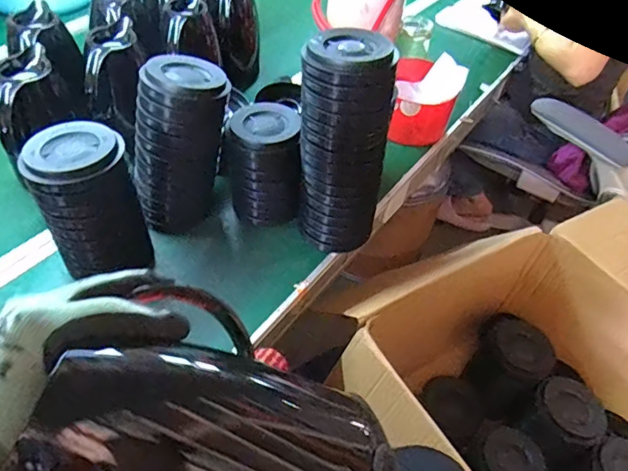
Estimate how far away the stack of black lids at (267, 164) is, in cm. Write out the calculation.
Edge pixels: (263, 102), (262, 226)
Actual size ≈ 20.5 cm
Apparent size = √((263 - 262)² + (226 - 102)²) = 124 px
Focal length ≈ 490 px
Distance from the camera = focal length × actual size / apparent size = 490 × 20.5 / 124 = 81.0 cm
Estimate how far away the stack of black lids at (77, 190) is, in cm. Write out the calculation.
Edge pixels: (62, 123), (102, 273)
Actual size ≈ 21.2 cm
Apparent size = √((102 - 62)² + (273 - 123)²) = 155 px
Distance from the camera = focal length × actual size / apparent size = 490 × 21.2 / 155 = 67.0 cm
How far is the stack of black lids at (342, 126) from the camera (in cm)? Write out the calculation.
Edge pixels: (350, 27), (347, 253)
Actual size ≈ 33.7 cm
Apparent size = √((350 - 347)² + (253 - 27)²) = 226 px
Distance from the camera = focal length × actual size / apparent size = 490 × 33.7 / 226 = 73.1 cm
